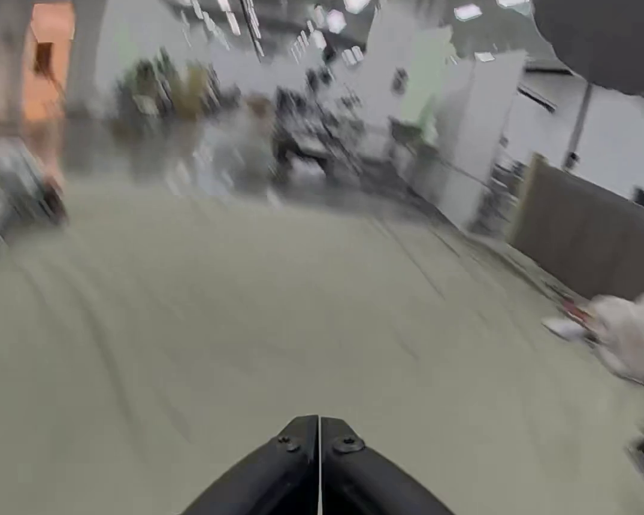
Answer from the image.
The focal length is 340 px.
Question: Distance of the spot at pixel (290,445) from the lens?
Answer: Roughly 85mm

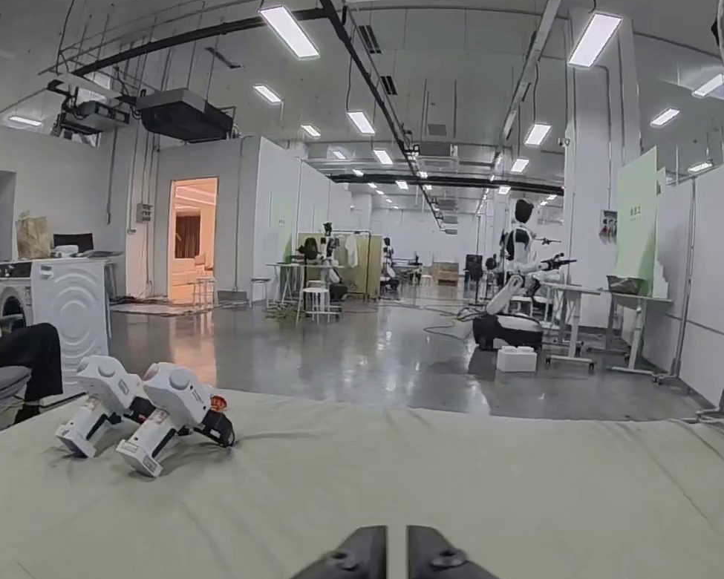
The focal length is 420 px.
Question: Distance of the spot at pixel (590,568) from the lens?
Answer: Roughly 390mm

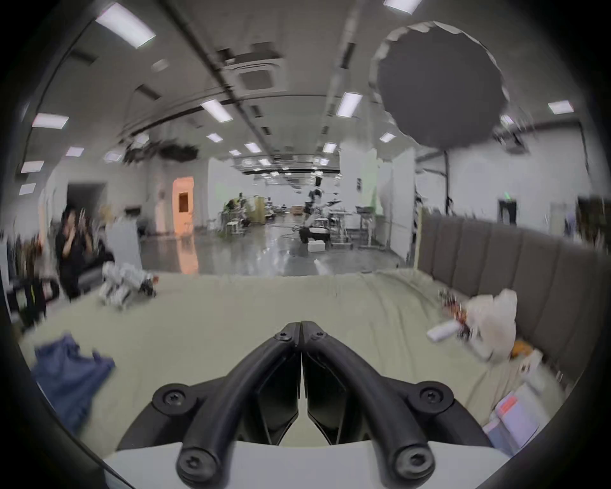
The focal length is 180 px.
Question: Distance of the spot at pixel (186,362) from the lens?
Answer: Roughly 342mm

